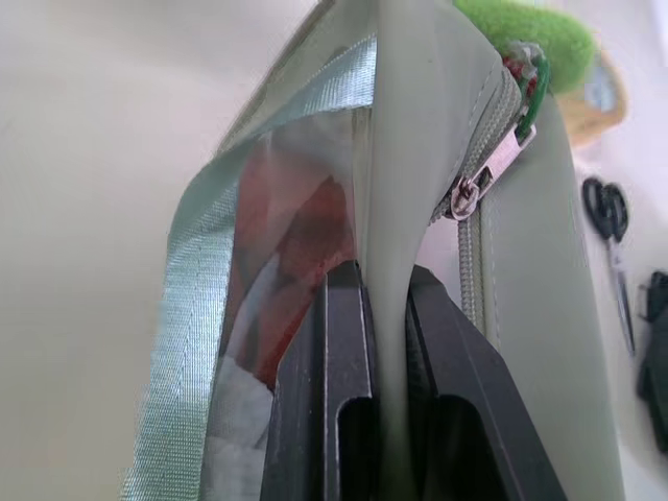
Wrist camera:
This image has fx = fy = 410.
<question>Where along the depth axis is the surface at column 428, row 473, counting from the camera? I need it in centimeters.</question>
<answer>6.0cm</answer>
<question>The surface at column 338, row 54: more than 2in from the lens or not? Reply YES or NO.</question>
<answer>YES</answer>
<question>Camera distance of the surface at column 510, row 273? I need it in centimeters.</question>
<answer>9.9cm</answer>
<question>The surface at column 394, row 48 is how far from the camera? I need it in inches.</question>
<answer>3.4in</answer>
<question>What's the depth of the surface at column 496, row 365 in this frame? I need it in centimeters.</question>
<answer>6.1cm</answer>
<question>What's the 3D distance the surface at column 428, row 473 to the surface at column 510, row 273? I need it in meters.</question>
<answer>0.056m</answer>
